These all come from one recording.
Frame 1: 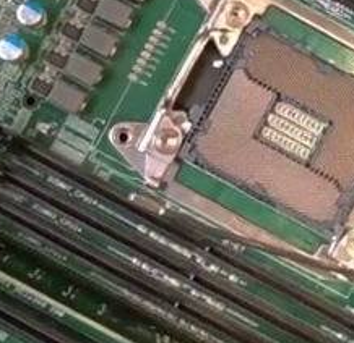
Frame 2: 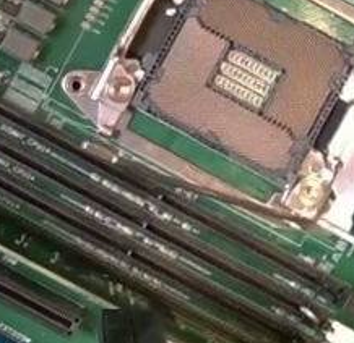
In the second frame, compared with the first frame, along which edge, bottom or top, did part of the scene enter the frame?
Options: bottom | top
bottom

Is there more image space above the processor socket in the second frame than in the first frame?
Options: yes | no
no

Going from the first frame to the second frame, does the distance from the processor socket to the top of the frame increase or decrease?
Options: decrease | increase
decrease

